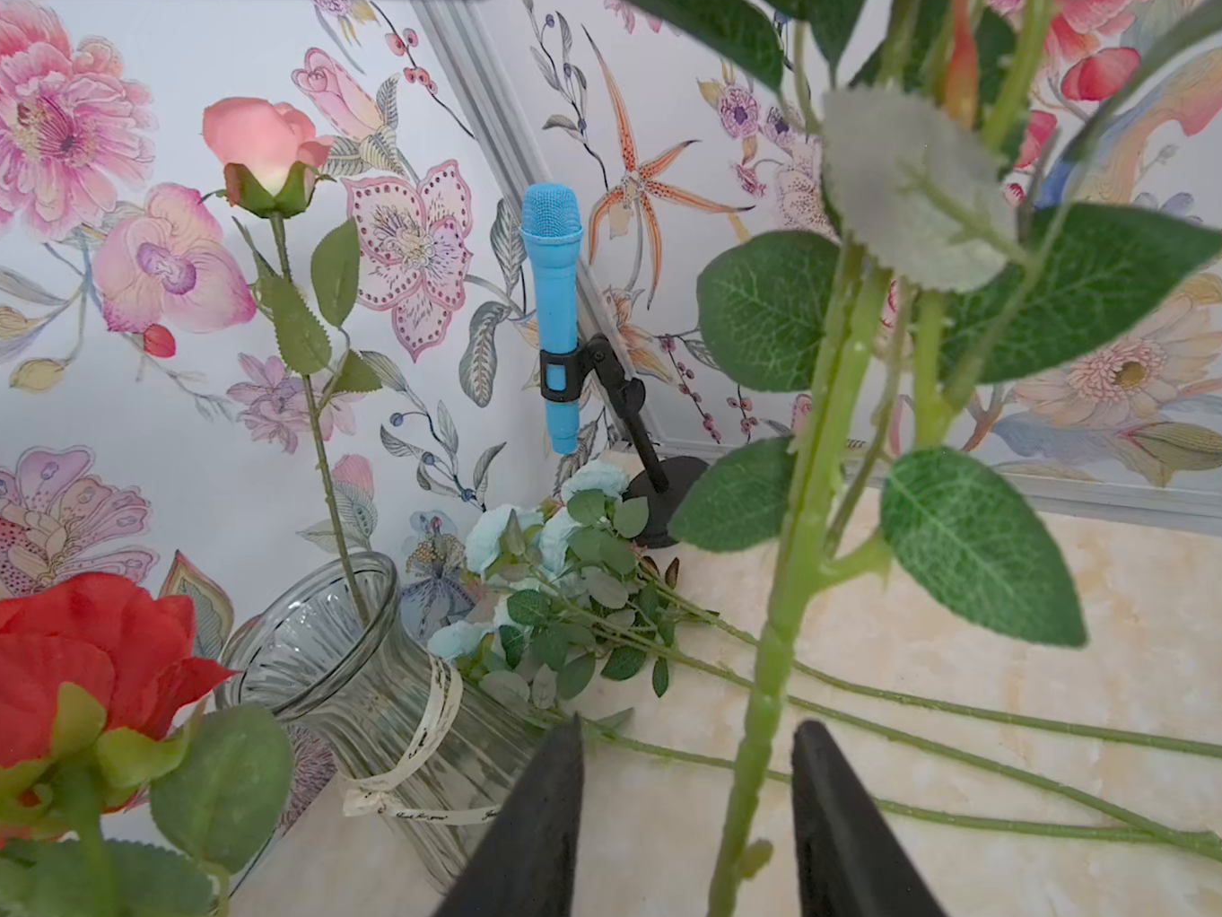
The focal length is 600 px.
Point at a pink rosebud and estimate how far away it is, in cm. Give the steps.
Location: (263, 135)
Opposite edges: (245, 167), (285, 104)
Span in the image = √((285 − 245)² + (167 − 104)²) = 75 px
Physical span ≈ 4.0 cm
Depth = focal length × physical span / span in the image = 600 × 4.0 / 75 = 32.0 cm
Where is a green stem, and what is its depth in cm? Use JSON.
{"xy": [1124, 835], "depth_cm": 30.7}
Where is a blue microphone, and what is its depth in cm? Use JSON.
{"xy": [550, 230], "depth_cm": 46.3}
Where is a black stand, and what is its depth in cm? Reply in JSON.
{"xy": [664, 484], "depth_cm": 61.3}
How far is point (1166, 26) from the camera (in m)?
0.341
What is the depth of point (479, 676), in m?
0.471
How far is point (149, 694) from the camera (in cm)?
18.7
